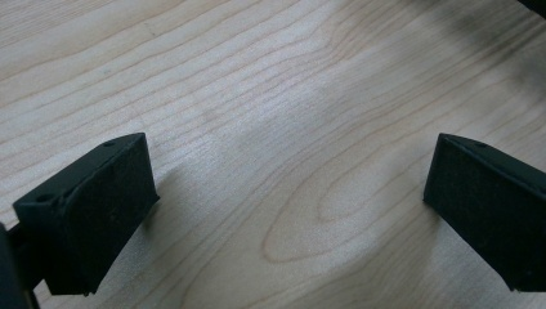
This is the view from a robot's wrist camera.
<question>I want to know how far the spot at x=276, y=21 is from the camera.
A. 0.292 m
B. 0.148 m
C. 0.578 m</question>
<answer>B</answer>
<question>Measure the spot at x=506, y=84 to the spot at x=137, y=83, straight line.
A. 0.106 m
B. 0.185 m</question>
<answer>B</answer>
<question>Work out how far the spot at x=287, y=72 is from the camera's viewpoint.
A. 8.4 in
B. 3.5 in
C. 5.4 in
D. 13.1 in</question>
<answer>C</answer>
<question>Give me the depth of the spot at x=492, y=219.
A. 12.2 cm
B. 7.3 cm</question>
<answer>B</answer>
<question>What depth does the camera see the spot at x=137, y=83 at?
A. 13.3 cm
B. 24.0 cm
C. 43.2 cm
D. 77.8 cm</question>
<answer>A</answer>
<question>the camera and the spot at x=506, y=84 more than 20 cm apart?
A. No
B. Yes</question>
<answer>A</answer>
